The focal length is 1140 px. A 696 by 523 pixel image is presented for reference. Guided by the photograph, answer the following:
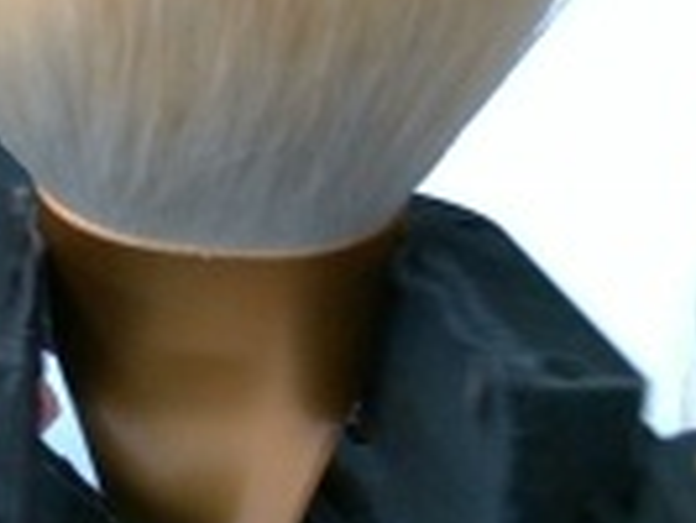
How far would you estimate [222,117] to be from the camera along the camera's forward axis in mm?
68

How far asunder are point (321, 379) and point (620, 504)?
0.024 meters

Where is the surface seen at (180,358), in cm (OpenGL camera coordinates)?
(-1.3, -0.7, -8.6)

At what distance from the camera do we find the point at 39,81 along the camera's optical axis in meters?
0.068

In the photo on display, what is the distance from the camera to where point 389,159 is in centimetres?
7.5

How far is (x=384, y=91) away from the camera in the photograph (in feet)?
0.231

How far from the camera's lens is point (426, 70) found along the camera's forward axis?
0.232 feet

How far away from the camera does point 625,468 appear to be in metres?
0.075

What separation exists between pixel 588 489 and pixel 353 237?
21 mm

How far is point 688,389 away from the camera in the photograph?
0.875 ft

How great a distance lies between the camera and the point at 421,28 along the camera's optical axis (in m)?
0.068

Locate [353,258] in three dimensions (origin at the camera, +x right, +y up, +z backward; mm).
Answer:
(0, 0, -82)

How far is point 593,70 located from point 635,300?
11.4 cm

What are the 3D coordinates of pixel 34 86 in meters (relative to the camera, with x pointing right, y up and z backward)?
(-0.019, 0.011, -0.068)

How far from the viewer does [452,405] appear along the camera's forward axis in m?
0.079
